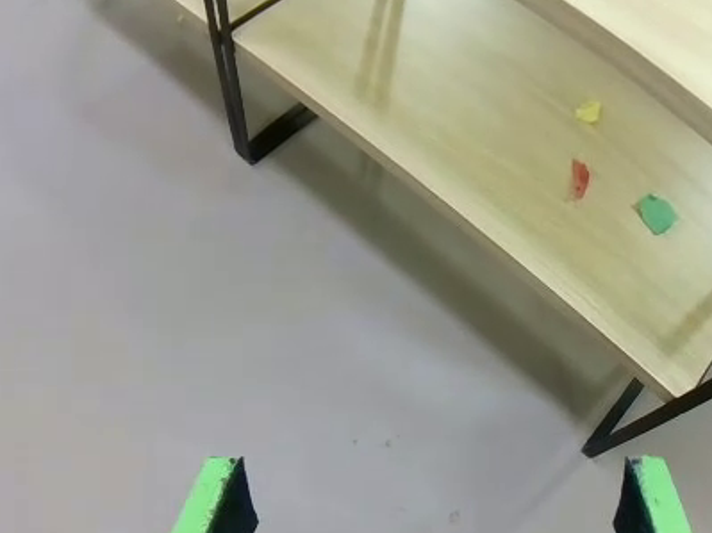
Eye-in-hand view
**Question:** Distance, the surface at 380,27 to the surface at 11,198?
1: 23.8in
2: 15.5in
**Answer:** 2

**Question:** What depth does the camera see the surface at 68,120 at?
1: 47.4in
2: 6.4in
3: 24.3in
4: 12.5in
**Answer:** 3

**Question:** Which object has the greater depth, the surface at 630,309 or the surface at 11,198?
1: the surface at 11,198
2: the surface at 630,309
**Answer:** 1

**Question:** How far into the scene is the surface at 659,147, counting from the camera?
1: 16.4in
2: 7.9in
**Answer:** 1

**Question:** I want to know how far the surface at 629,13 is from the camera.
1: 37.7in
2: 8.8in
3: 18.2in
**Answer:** 2

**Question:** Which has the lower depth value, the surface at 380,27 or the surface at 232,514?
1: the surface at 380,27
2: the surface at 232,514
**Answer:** 2

